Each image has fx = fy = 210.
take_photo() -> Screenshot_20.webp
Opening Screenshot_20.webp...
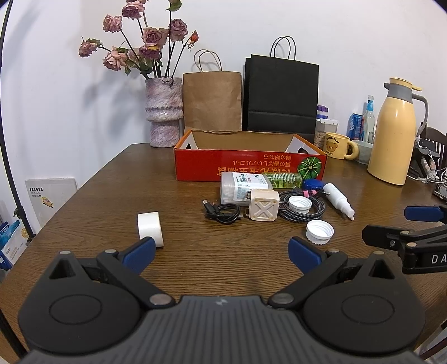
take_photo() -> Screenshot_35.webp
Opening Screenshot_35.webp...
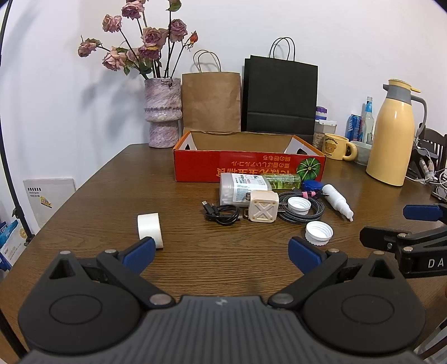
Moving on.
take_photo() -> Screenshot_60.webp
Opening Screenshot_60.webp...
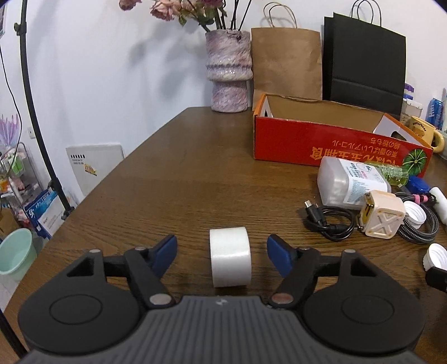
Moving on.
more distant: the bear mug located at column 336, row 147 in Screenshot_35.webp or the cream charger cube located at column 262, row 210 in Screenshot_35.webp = bear mug
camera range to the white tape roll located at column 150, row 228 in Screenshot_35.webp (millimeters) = 227
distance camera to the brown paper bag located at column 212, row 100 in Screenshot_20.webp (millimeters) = 682
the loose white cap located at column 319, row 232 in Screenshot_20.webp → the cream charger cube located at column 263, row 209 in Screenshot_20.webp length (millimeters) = 89
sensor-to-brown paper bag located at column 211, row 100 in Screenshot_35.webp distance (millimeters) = 682
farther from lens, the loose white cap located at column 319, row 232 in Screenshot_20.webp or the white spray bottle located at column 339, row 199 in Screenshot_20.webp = white spray bottle
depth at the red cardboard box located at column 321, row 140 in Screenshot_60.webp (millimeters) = 273
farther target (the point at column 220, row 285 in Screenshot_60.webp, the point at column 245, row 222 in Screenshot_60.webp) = point at column 245, row 222 in Screenshot_60.webp
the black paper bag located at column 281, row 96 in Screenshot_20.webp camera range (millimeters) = 643
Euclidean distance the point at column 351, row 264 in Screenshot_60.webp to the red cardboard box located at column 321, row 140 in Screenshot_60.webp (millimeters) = 234
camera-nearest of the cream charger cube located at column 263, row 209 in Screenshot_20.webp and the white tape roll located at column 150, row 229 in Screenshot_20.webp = white tape roll
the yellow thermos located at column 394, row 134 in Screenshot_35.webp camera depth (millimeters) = 421
